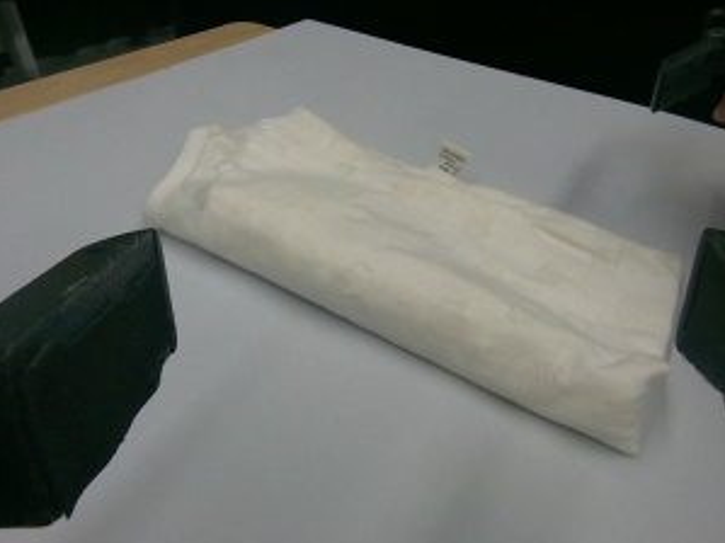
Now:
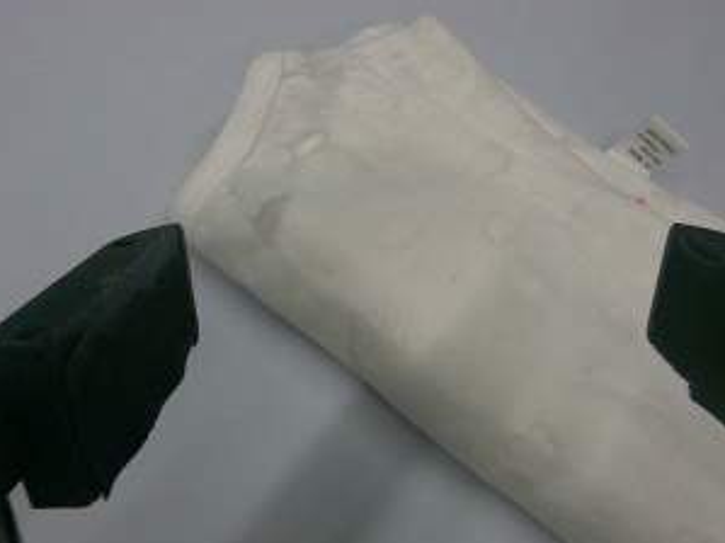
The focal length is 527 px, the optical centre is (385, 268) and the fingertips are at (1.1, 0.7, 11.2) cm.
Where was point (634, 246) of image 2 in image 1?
[431, 199]
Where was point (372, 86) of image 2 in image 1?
[267, 142]
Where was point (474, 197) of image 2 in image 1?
[331, 185]
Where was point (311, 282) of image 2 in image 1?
[228, 220]
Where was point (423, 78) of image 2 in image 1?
[299, 137]
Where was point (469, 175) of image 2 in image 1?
[328, 177]
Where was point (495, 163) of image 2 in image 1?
[345, 171]
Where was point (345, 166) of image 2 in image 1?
[249, 173]
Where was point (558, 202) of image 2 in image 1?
[384, 184]
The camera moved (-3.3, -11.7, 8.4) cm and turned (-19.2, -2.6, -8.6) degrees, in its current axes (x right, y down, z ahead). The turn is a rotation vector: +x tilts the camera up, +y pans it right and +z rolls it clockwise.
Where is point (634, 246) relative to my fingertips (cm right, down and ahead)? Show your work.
Same point in image 1: (431, 199)
Lens distortion: small
With the camera's turn undone = (431, 199) rotated by (19.2, 2.6, 8.6) degrees = (487, 14)
Disparity in y = 14 - 246 = -232 px
Pixels from centre = 14 - 268 = -254 px
Depth = (focal length * move down - pixels from centre * move ahead) / disparity = (527 * (-11.7) - (-254) * 8.4) / (-232) = (-6165.9 - (-2133.6)) / (-232) = -4032.3 / (-232) = 17.4 cm
Right of the camera = (x - centre x) * depth / focal length = (634 - 385) * 17.4 / 527 = 8.2 cm
Down from the camera = (y - centre y) * depth / focal length = (246 - 268) * 17.4 / 527 = -0.7 cm
From the fingertips = (right, down, depth) - fingertips = (8.2, -0.7, 17.4) - (1.1, 0.7, 11.2) = (7.1, -1.4, 6.2) cm
Between the fingers? no
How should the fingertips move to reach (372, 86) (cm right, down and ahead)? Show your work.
Same point in image 1: (267, 142)
Lens distortion: small
With the camera's turn undone = (267, 142) rotated by (19.2, 2.6, 8.6) degrees = (313, -85)
Disparity in y = -85 - 86 = -171 px
Pixels from centre = -85 - 268 = -353 px
Depth = (focal length * move down - pixels from centre * move ahead) / disparity = (527 * (-11.7) - (-353) * 8.4) / (-171) = (-6165.9 - (-2965.2)) / (-171) = -3200.7 / (-171) = 18.7 cm
Right of the camera = (x - centre x) * depth / focal length = (372 - 385) * 18.7 / 527 = -0.5 cm
Down from the camera = (y - centre y) * depth / focal length = (86 - 268) * 18.7 / 527 = -6.5 cm
From the fingertips = (right, down, depth) - fingertips = (-0.5, -6.5, 18.7) - (1.1, 0.7, 11.2) = (-1.6, -7.2, 7.5) cm
Between the fingers? no
